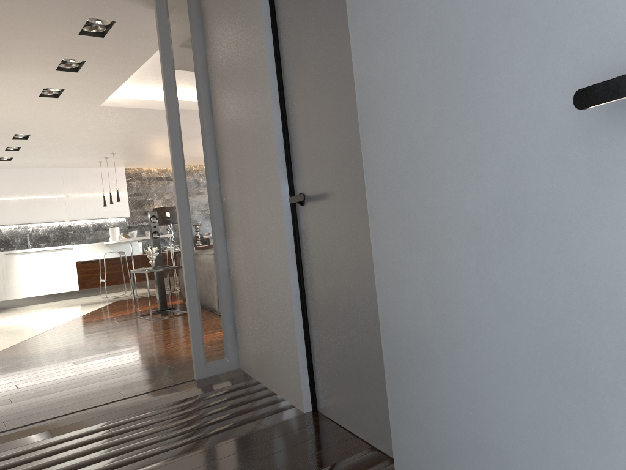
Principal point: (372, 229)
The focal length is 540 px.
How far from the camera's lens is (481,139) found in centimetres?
98

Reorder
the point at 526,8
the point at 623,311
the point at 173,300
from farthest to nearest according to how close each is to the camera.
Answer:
1. the point at 173,300
2. the point at 526,8
3. the point at 623,311

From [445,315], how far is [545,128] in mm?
455

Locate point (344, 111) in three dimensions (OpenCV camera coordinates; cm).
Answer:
(-10, -43, 194)

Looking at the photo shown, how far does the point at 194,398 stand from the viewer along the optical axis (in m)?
2.85

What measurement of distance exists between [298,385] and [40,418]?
4.68 ft

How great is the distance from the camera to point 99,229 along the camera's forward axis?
10967 millimetres

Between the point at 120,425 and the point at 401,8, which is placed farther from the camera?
the point at 120,425

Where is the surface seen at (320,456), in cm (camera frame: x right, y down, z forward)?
(-19, 83, 196)

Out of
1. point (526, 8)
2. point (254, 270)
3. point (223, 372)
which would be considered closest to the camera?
point (526, 8)

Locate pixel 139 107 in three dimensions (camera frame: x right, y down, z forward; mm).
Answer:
(-2813, -1475, 6495)

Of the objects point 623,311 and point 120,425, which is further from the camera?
point 120,425

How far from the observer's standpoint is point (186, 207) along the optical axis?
128 inches

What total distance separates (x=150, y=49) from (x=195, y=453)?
368 centimetres

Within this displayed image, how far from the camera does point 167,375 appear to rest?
3.42m

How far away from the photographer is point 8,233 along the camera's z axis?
32.8ft

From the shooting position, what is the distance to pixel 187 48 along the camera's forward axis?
333cm

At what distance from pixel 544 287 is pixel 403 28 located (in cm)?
63

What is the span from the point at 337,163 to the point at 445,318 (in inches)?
41.2

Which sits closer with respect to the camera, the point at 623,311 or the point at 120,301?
the point at 623,311

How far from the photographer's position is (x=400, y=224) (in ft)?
4.10

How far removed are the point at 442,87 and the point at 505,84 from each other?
0.57 feet

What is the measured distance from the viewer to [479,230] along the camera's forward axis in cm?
101
